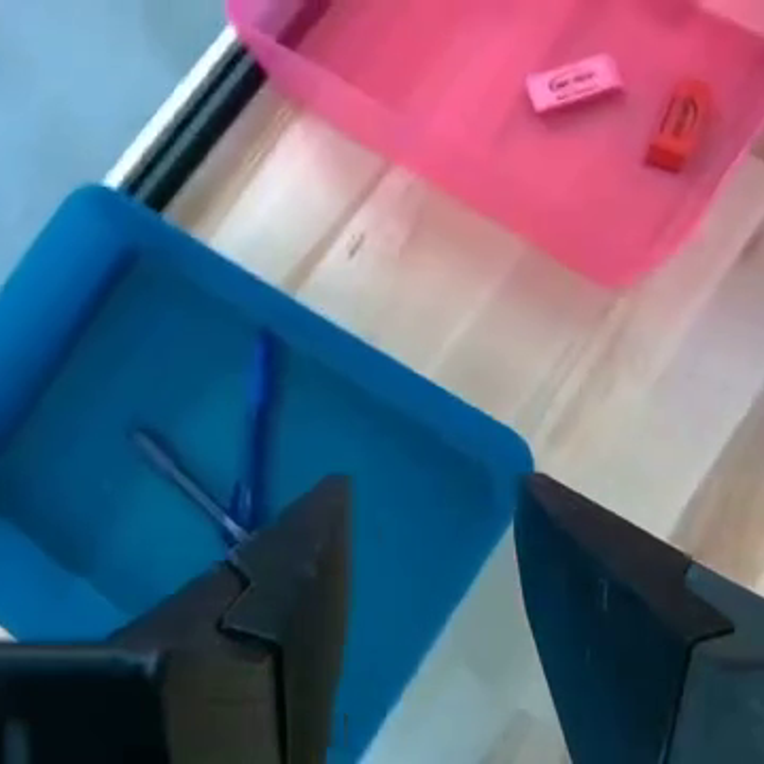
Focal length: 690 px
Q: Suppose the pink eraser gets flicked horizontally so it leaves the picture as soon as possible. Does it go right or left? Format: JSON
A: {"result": "right"}
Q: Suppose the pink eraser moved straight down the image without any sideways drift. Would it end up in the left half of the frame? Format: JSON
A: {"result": "no"}
